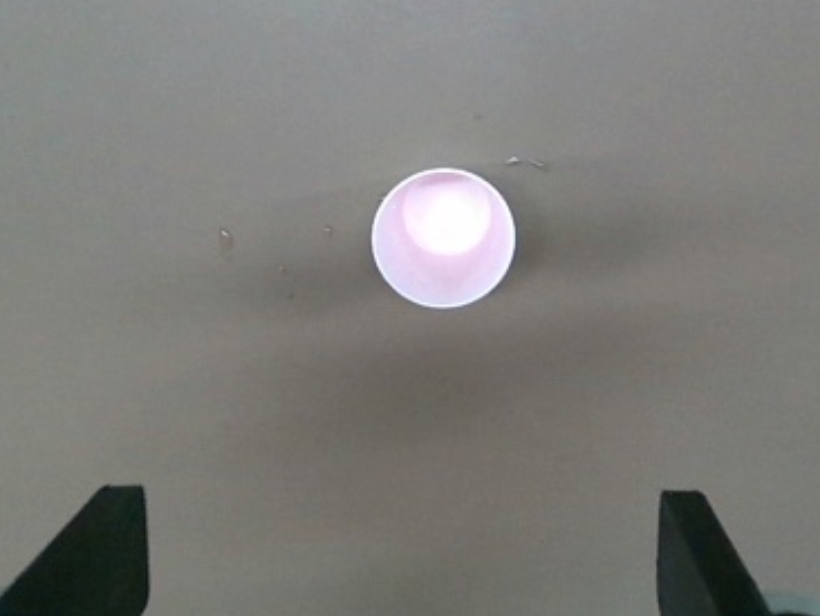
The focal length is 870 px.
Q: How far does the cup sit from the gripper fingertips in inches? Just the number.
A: 14.9
